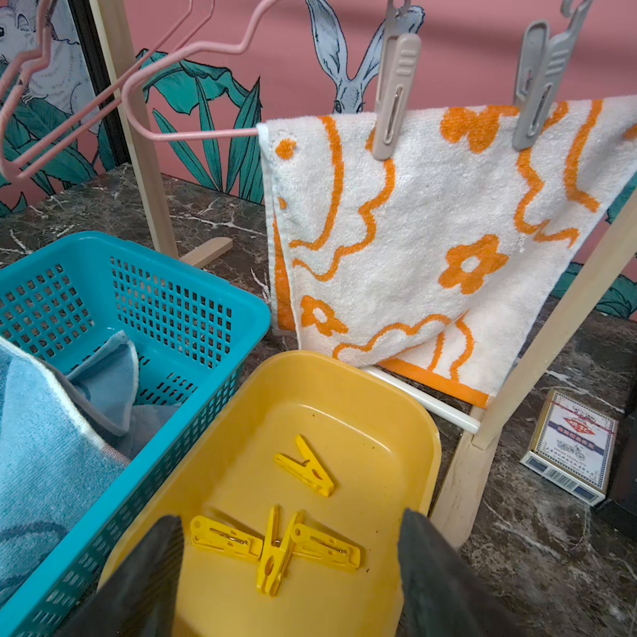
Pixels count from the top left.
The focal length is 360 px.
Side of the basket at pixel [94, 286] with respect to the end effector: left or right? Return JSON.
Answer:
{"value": "left"}
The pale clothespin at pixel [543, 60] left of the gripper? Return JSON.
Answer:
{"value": false}
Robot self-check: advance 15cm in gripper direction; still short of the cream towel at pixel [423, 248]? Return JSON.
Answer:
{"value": true}
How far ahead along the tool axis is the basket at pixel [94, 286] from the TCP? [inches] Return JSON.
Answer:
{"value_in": 12.7}
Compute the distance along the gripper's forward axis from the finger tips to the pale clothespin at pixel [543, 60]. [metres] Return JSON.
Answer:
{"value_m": 0.148}
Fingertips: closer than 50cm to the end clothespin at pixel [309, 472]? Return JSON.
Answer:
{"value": true}
